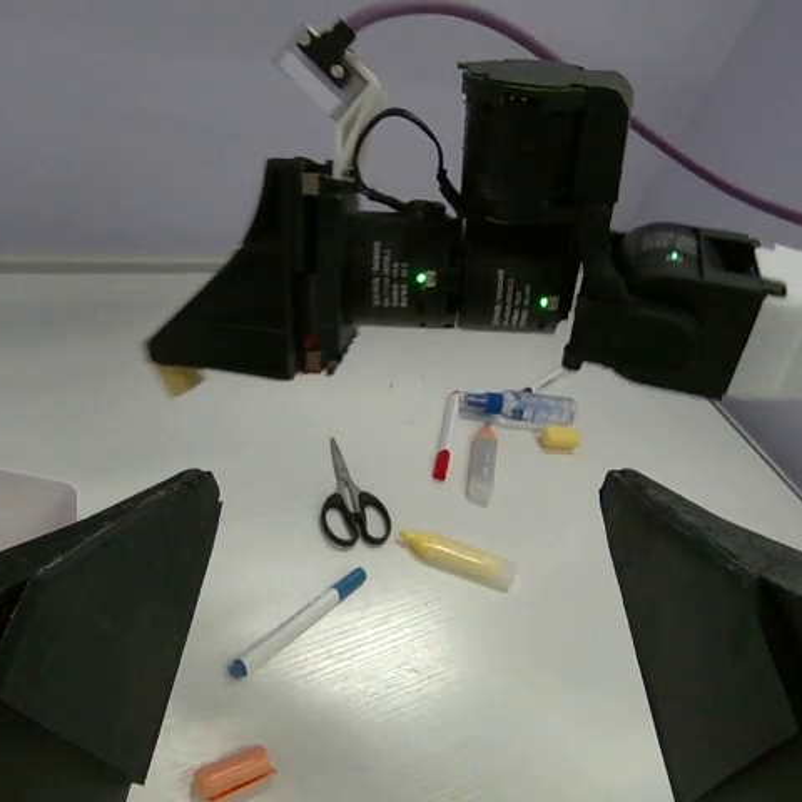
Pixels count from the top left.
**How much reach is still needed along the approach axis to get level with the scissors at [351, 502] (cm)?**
~20.6 cm.

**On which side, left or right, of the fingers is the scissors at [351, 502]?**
Left.

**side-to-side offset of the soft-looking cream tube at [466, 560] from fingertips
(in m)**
Right by 0.035 m.

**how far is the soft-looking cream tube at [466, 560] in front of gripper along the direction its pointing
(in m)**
~0.163 m.

